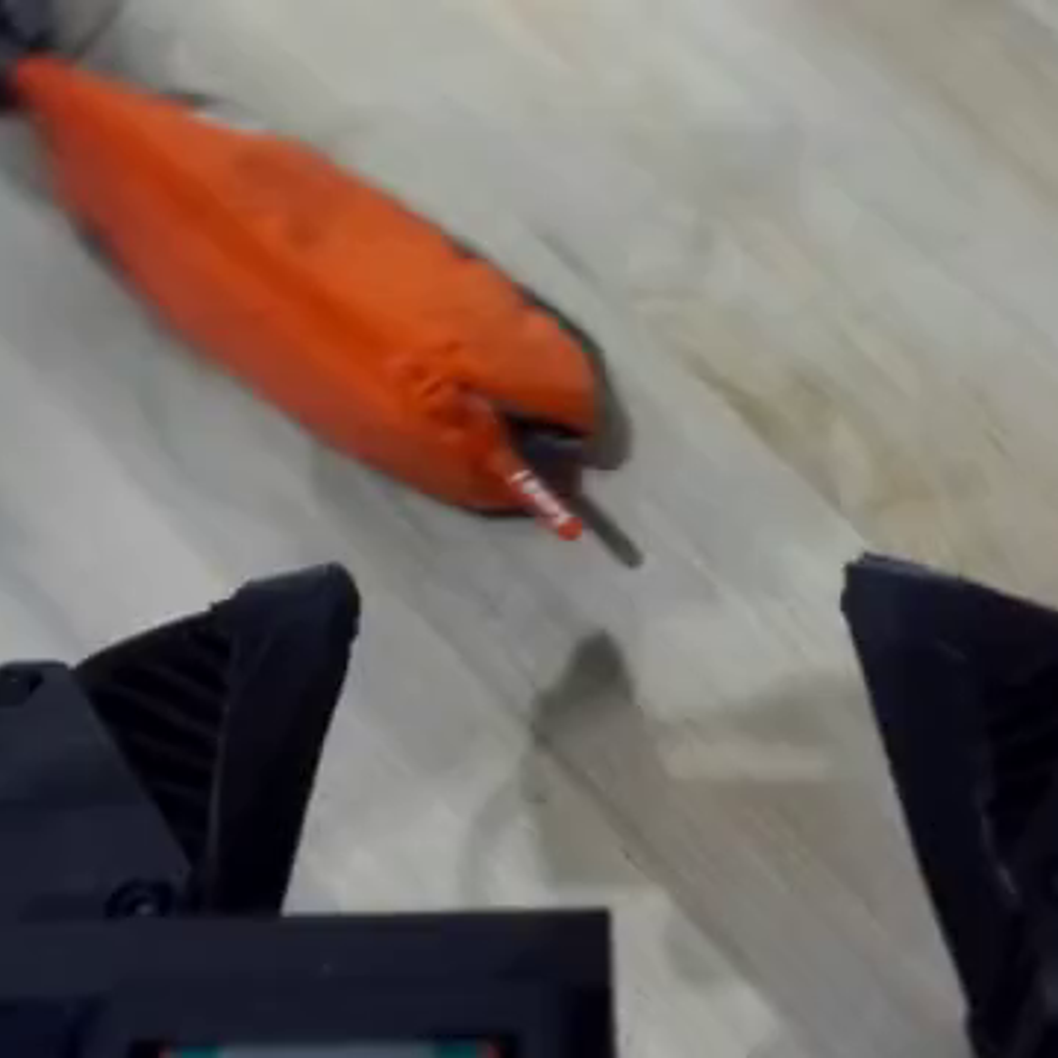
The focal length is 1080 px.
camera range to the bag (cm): 33
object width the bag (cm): 8
